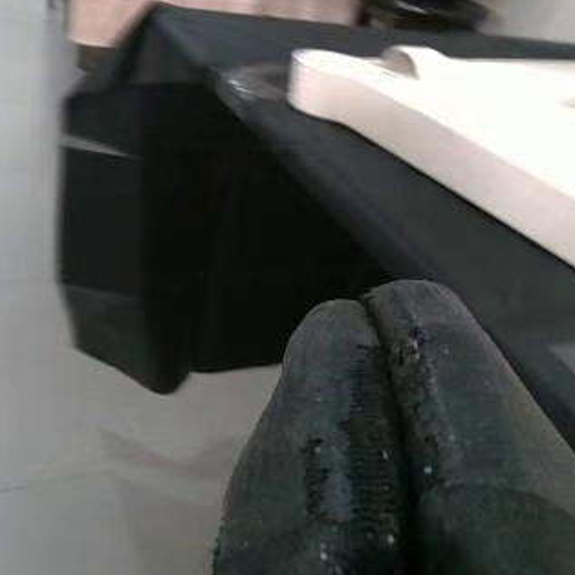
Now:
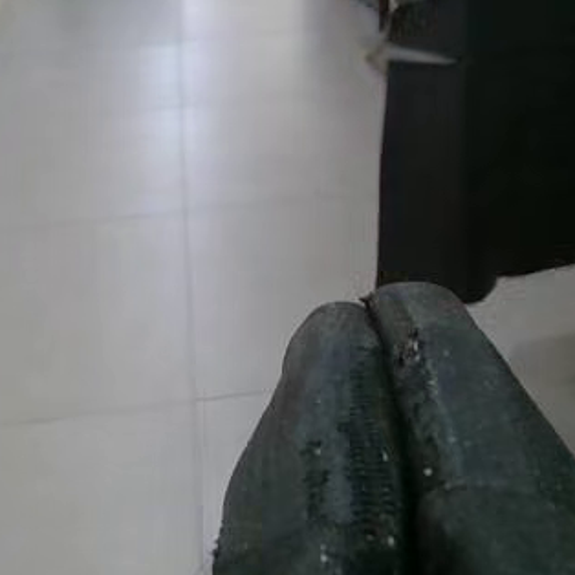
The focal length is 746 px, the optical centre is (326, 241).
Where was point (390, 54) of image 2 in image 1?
[64, 140]
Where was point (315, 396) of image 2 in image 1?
on the gripper
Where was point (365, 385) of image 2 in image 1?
on the gripper
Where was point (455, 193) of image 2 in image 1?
[131, 281]
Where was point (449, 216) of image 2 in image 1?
[126, 304]
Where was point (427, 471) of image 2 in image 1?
on the gripper
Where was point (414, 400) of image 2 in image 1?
on the gripper
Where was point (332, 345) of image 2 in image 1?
on the gripper
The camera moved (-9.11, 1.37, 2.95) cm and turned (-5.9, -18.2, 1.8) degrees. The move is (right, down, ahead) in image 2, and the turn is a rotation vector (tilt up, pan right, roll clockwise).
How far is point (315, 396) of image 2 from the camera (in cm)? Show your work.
Match in image 1: it moves with the camera, so can't triangulate
Estimated depth ≈ 7.0 cm
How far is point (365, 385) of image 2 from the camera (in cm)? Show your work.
Match in image 1: it moves with the camera, so can't triangulate
Estimated depth ≈ 7.2 cm
